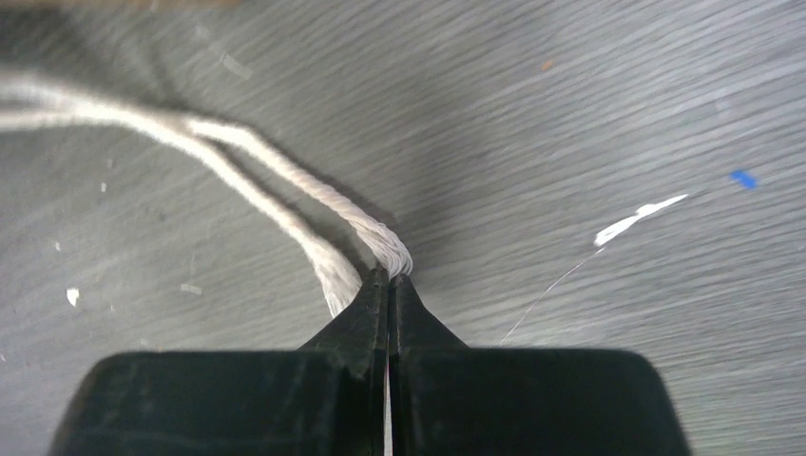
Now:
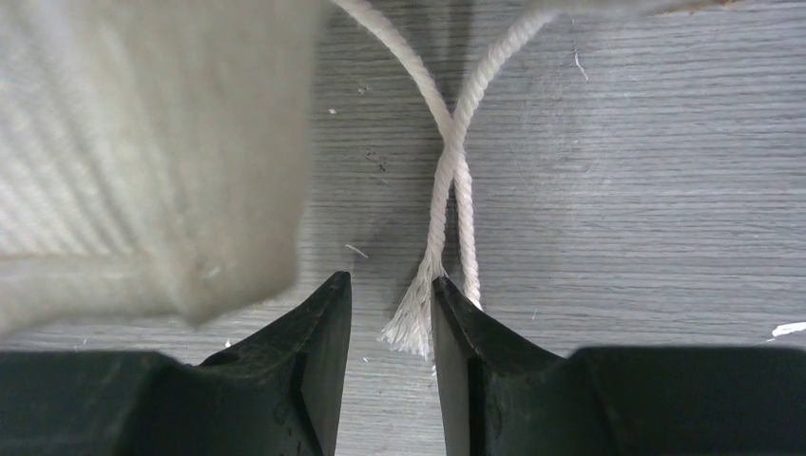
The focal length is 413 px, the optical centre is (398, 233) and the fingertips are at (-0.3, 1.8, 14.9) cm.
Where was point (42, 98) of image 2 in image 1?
out of view
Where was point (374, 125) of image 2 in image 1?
[136, 185]
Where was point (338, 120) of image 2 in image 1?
[112, 193]
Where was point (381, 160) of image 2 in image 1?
[158, 209]
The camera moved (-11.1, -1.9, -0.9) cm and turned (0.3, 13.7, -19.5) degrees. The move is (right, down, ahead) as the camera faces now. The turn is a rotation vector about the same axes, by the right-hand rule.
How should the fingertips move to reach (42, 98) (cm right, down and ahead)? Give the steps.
Same point in image 1: out of view, so can't triangulate
Estimated depth ≈ 14.1 cm
Right of the camera ≈ -12.3 cm
Down from the camera ≈ -4.7 cm
Offset = (right, down, depth) - fingertips = (-12.3, -4.7, 14.1) - (-0.3, 1.8, 14.9) = (-12.0, -6.5, -0.8) cm
Between the fingers? no
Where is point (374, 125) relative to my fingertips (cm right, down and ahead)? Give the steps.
Same point in image 1: (136, 185)
Lens distortion: small
Without the rotation = (136, 185) rotated by (-0.3, -13.7, 19.5) degrees = (12, 57)
Disparity in x = 12 - 374 = -362 px
Pixels from centre = 12 - 398 = -386 px
Depth = (focal length · move right - pixels from centre · move ahead) / disparity = (413 · (-11.1) - (-386) · (-0.9)) / (-362) = (-4584.3 - 347.4) / (-362) = -4931.7 / (-362) = 13.6 cm
Right of the camera = (x - centre x) · depth / focal length = (374 - 398) · 13.6 / 413 = -0.8 cm
Down from the camera = (y - centre y) · depth / focal length = (125 - 233) · 13.6 / 413 = -3.6 cm
Offset = (right, down, depth) - fingertips = (-0.8, -3.6, 13.6) - (-0.3, 1.8, 14.9) = (-0.5, -5.4, -1.3) cm
Between the fingers? no
